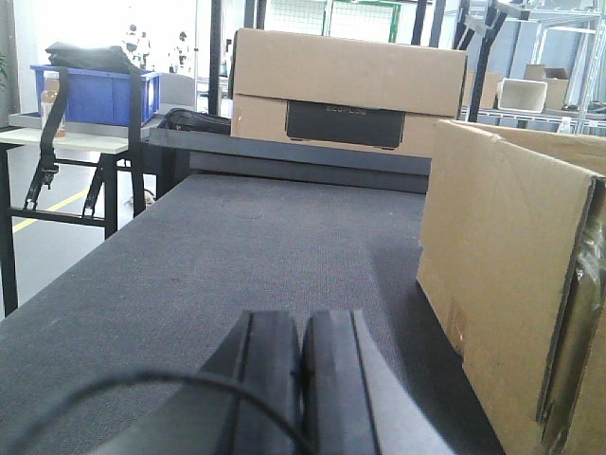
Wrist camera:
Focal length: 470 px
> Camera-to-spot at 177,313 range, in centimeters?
45.9
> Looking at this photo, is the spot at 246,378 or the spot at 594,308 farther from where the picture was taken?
spot at 594,308
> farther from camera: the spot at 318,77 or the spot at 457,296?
spot at 318,77
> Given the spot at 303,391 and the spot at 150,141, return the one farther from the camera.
spot at 150,141
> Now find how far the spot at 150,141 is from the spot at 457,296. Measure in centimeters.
77.9
